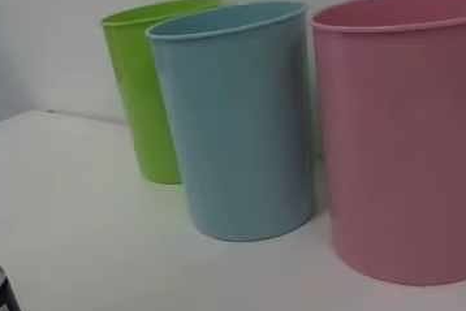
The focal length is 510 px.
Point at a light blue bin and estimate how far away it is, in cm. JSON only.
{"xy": [236, 102], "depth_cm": 48.3}
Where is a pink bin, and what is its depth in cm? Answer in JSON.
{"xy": [414, 112], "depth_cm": 37.2}
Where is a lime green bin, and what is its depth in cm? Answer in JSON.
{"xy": [132, 60], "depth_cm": 63.9}
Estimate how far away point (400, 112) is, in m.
0.376
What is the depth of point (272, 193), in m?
0.531
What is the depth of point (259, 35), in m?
0.455
